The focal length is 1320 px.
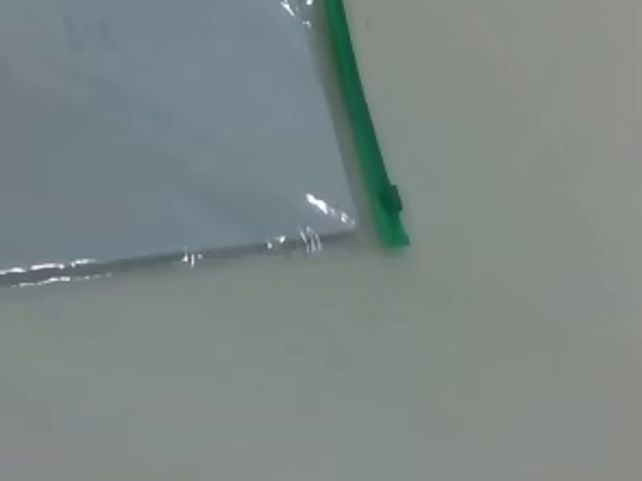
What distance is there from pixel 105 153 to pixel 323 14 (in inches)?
4.85

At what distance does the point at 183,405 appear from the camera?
0.495 meters

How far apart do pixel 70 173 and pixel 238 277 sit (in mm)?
83

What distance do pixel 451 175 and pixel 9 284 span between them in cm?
18.9

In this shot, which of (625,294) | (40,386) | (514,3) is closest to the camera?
(40,386)

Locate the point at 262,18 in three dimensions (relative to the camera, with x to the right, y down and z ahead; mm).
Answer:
(-26, -99, 591)

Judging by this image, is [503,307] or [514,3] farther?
[514,3]

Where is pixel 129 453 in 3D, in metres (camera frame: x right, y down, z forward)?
(-0.070, 0.079, 0.483)

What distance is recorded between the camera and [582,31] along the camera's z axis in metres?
0.612

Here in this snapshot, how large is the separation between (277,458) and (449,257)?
0.113m

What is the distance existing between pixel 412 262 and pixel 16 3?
209 mm

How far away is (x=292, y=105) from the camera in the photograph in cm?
57.0

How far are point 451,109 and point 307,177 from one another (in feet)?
0.242

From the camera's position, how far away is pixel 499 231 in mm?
553

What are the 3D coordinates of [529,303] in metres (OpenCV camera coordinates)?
(0.082, 0.025, 0.538)

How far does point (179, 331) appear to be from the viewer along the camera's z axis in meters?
0.510

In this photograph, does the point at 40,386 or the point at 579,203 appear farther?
the point at 579,203

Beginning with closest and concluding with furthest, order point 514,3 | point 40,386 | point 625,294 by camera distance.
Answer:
point 40,386, point 625,294, point 514,3

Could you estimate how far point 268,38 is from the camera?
0.586 meters

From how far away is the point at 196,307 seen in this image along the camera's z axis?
516mm

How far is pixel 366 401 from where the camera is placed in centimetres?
50.7

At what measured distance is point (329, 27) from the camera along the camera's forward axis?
0.594 m
